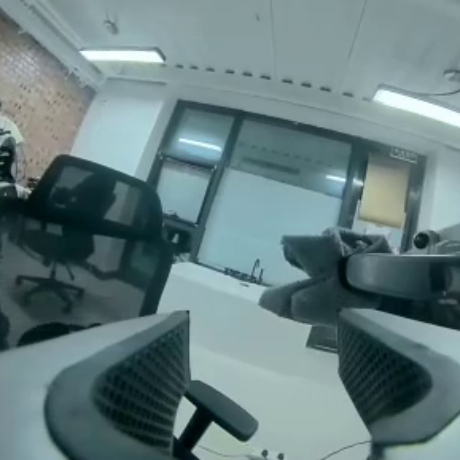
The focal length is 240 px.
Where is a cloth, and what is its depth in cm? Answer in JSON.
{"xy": [314, 300], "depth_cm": 15.3}
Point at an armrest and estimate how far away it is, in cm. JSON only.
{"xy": [214, 406], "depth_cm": 49.0}
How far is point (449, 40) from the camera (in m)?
1.477
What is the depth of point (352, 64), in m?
2.200
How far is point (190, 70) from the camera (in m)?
3.053
